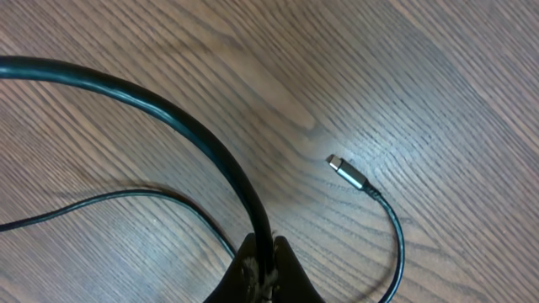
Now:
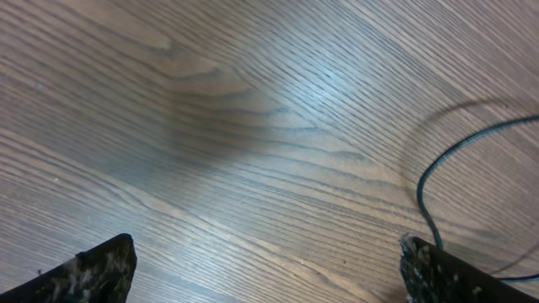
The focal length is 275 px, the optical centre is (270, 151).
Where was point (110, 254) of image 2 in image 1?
on the gripper
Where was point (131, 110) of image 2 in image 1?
[252, 176]
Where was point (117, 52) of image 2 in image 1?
[259, 119]
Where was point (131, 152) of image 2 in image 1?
[236, 217]
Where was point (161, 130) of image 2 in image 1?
[273, 203]
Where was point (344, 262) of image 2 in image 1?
out of view
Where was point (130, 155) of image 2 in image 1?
[233, 218]
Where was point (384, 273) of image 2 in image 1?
out of view
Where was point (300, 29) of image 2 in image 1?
[454, 143]
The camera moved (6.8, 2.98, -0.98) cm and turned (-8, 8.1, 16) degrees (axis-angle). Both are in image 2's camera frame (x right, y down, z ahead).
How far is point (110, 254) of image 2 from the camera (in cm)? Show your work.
Match in image 1: it moves with the camera, so can't triangulate
Estimated depth ≈ 8.2 cm
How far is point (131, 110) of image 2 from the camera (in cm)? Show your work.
Match in image 1: (252, 176)
Lens distortion: small
With the camera's turn undone = (252, 176) rotated by (8, -8.1, -16) degrees = (215, 148)
Disparity in x = 215 − 131 = 84 px
Pixels from centre = 215 − 270 = -55 px
Depth = (focal length × move right − pixels from centre × move ahead) / disparity = (275 × 6.8 − (-55) × (-0.98)) / 84 = (1870 − 53.9) / 84 = 1816.1 / 84 = 21.6 cm
